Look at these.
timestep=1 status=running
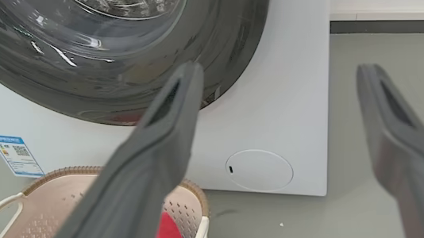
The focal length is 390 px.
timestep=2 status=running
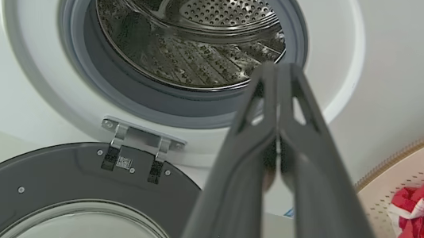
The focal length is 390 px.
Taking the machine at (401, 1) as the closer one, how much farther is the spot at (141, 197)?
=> 217 millimeters.
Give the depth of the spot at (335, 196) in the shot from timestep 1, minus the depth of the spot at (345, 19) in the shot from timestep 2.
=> 239 millimeters.
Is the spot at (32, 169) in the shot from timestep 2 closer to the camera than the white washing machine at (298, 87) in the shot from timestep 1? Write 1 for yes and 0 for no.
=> 0
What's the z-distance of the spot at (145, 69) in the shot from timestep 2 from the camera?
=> 712 millimeters.
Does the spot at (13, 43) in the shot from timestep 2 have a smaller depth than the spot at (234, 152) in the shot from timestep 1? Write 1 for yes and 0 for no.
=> 1
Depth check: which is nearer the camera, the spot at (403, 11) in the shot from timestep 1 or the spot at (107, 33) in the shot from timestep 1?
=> The spot at (107, 33) in the shot from timestep 1.
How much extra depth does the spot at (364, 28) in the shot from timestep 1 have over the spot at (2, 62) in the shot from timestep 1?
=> 480 millimeters.
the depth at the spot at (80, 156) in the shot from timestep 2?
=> 649 millimeters.
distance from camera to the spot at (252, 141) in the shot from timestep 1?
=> 629 millimeters.
